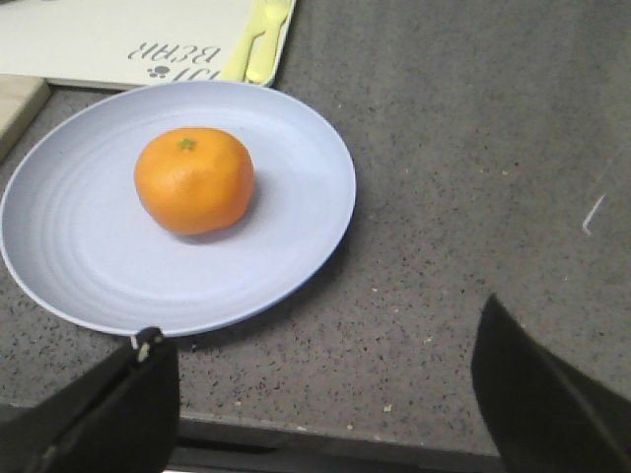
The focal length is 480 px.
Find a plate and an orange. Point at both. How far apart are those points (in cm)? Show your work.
Plate: at (84, 250), depth ~ 32.3 cm
Orange: at (193, 176), depth ~ 29.8 cm
Gap in the image plane ~ 9.1 cm
Depth gap = 32.3 - 29.8 = 2.5 cm
Distance = sqrt(gap in the image plane**2 + depth gap**2) = sqrt(9.1**2 + 2.5**2) = 9.4 cm
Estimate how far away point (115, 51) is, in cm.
47.2
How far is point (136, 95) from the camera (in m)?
0.390
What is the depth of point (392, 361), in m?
0.274
